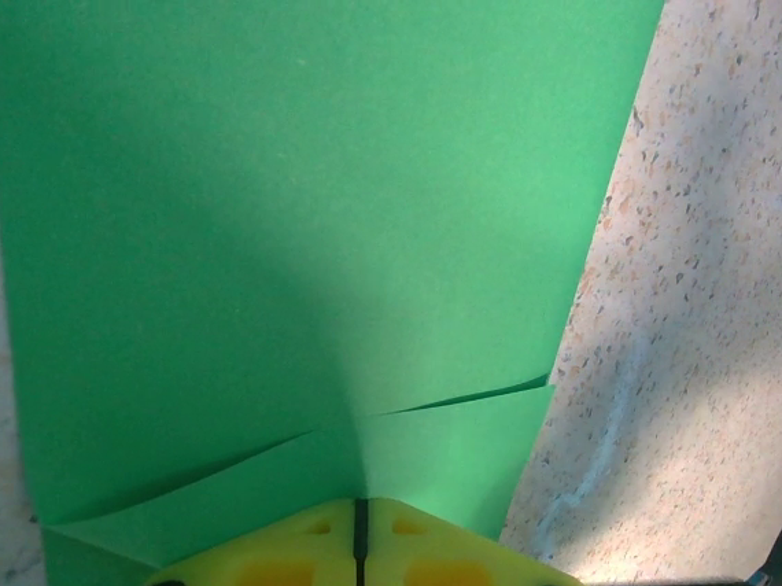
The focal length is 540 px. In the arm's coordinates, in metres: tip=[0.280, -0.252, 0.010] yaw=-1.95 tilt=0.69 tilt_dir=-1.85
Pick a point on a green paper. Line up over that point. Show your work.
Green paper: pixel (450, 460)
Spot straight below the gripper: (353, 517)
Error right in the picture ≈ 0.023 m
Error up in the picture ≈ 0.002 m
Picture right, in the arm's axes = (cos(yaw), sin(yaw)) = (cos(-1.95), sin(-1.95)) = (-0.370, -0.929)
Picture up, in the arm's axes = (-sin(yaw), cos(yaw)) = (0.929, -0.370)
Move = error right · picture right + error up · picture up = 0.023 · (-0.370, -0.929) + 0.002 · (0.929, -0.370) = (-0.007, -0.022) m
New position = tip + move = (0.280, -0.252) + (-0.007, -0.022) = (0.273, -0.274) m
Length of the move = √((-0.007)² + (-0.022)²) = 0.023 m
Lined up before moving (within 0.02 m)? 0.023 ≥ 0.02, so no
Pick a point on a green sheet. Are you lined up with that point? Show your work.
Green sheet: pixel (297, 220)
Spot straight below the gripper: (353, 517)
Error right in the picture ≈ -0.010 m
Error up in the picture ≈ 0.054 m
Picture right, in the arm's axes = (cos(yaw), sin(yaw)) = (cos(-1.95), sin(-1.95)) = (-0.370, -0.929)
Picture up, in the arm's axes = (-sin(yaw), cos(yaw)) = (0.929, -0.370)
Move = error right · picture right + error up · picture up = -0.010 · (-0.370, -0.929) + 0.054 · (0.929, -0.370) = (0.054, -0.011) m
New position = tip + move = (0.280, -0.252) + (0.054, -0.011) = (0.334, -0.263) m
Length of the move = √(0.054² + (-0.011)²) = 0.055 m
Lined up (within 0.02 m)? 0.055 ≥ 0.02, so no
